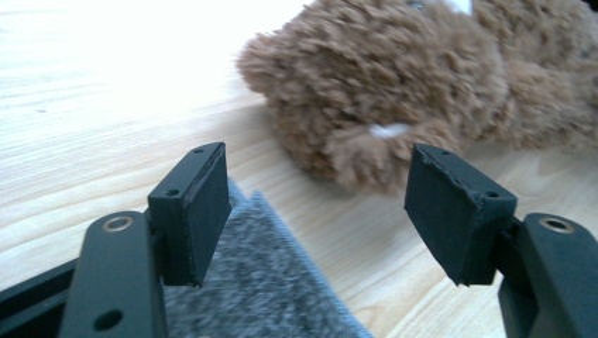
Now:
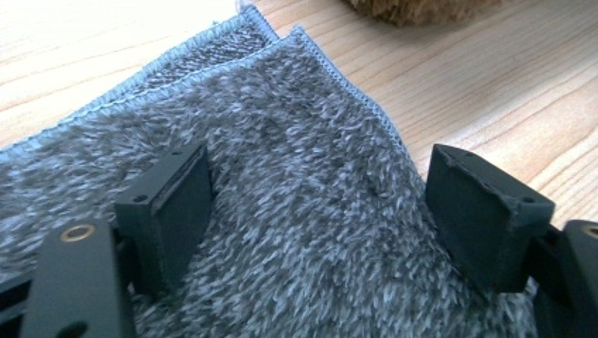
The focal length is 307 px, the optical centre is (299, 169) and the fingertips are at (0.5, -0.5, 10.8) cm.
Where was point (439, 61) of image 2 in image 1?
[356, 210]
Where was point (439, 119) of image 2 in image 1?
[354, 258]
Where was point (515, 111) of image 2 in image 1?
[406, 253]
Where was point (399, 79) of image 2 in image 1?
[328, 225]
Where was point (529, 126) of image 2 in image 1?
[413, 264]
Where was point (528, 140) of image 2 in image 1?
[412, 275]
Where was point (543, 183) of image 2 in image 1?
[420, 310]
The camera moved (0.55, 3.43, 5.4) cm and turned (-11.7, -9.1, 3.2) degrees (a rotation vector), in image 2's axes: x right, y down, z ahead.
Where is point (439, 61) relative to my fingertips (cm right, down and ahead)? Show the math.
Same point in image 1: (356, 210)
Lens distortion: small
With the camera's turn undone = (356, 210) rotated by (11.7, 9.1, -3.2) degrees = (409, 143)
Disparity in y = 143 − 61 = 82 px
Pixels from centre = 143 − 169 = -26 px
Depth = (focal length × move down − pixels from centre × move ahead) / disparity = (307 × 3.43 − (-26) × 5.4) / 82 = (1053.01 − (-140.4)) / 82 = 1193.41 / 82 = 14.6 cm
Right of the camera = (x − centre x) × depth / focal length = (439 − 299) × 14.6 / 307 = 6.7 cm
Down from the camera = (y − centre y) × depth / focal length = (61 − 169) × 14.6 / 307 = -5.1 cm
From the fingertips = (right, down, depth) − fingertips = (6.7, -5.1, 14.6) − (0.5, -0.5, 10.8) = (6.2, -4.6, 3.8) cm
Would closing now pinch that exact spot? no
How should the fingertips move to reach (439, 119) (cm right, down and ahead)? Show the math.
Same point in image 1: (354, 258)
Lens distortion: small
With the camera's turn undone = (354, 258) rotated by (11.7, 9.1, -3.2) degrees = (407, 191)
Disparity in y = 191 − 119 = 72 px
Pixels from centre = 191 − 169 = 22 px
Depth = (focal length × move down − pixels from centre × move ahead) / disparity = (307 × 3.43 − 22 × 5.4) / 72 = (1053.01 − 118.8) / 72 = 934.21 / 72 = 13.0 cm
Right of the camera = (x − centre x) × depth / focal length = (439 − 299) × 13.0 / 307 = 5.9 cm
Down from the camera = (y − centre y) × depth / focal length = (119 − 169) × 13.0 / 307 = -2.1 cm
From the fingertips = (right, down, depth) − fingertips = (5.9, -2.1, 13.0) − (0.5, -0.5, 10.8) = (5.4, -1.6, 2.2) cm
Would closing now pinch that exact spot? no
